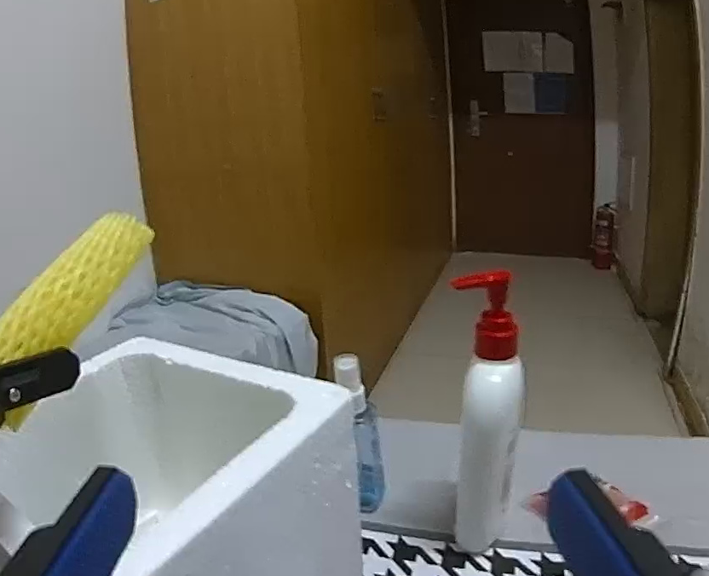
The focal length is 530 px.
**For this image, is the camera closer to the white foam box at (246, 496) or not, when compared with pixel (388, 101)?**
Yes

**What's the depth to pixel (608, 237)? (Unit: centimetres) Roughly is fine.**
332 centimetres

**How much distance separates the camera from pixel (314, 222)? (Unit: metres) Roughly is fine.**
1.44 metres

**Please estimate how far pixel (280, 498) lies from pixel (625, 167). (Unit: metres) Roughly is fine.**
3.45 metres

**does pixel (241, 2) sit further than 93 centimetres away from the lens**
Yes

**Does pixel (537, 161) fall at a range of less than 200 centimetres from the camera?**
No

